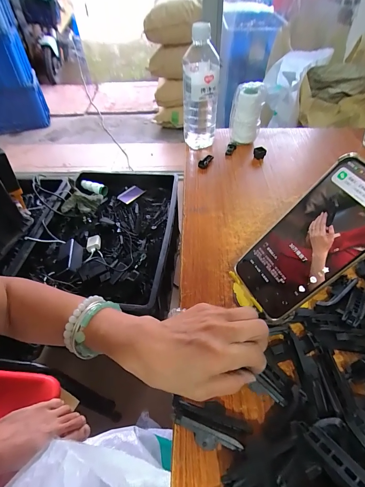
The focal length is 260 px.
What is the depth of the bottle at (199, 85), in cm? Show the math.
Edge pixels: (200, 22), (200, 149)
Actual span ≈ 25.2 cm
Apparent span = 149 − 22 = 127 px
Depth = focal length × actual span / apparent span = 260 × 25.2 / 127 = 51.6 cm
